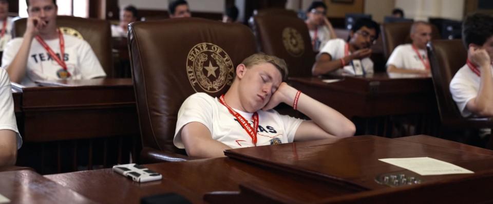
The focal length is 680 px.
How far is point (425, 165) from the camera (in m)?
1.497
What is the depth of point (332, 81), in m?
3.578
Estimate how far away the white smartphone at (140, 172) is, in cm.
149.1
